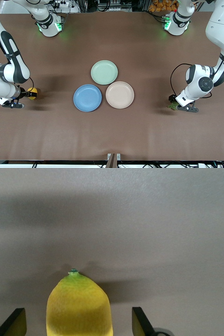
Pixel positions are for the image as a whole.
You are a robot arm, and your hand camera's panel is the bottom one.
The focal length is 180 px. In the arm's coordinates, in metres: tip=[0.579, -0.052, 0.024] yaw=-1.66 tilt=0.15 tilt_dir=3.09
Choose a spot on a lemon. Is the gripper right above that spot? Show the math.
Lemon: at (80, 315)
Spot straight below the gripper: (79, 310)
Gap right in the picture ~ 0.001 m
Gap up in the picture ~ 0.009 m (measured parallel to the ground, though from here the point appears below the landing spot)
Picture right, in the arm's axes = (cos(yaw), sin(yaw)) = (cos(-1.66), sin(-1.66)) = (-0.089, -0.996)
Picture up, in the arm's axes = (-sin(yaw), cos(yaw)) = (0.996, -0.089)
Move = gap right * picture right + gap up * picture up = 0.001 * (-0.089, -0.996) + 0.009 * (0.996, -0.089) = (0.009, -0.002) m
New position = tip + move = (0.579, -0.052) + (0.009, -0.002) = (0.588, -0.054) m
Distance to move = sqrt(0.009**2 + (-0.002)**2) = 0.009 m
Lined up (within 0.02 m)? 0.009 < 0.02, so yes
